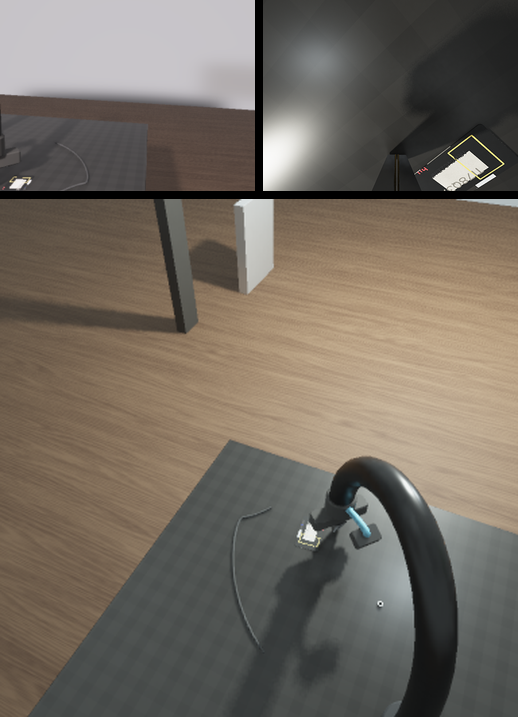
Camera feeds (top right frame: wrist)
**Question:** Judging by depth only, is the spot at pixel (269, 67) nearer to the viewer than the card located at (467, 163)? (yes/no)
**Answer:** yes

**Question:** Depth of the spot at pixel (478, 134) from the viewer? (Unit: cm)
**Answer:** 11.8 centimeters

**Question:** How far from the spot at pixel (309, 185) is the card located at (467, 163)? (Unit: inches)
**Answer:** 5.9 inches

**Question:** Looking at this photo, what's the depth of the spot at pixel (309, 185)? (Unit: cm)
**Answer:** 14.7 centimeters

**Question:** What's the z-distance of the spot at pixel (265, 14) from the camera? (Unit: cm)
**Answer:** 9.4 centimeters

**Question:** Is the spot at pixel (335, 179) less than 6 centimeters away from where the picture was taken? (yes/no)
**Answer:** no

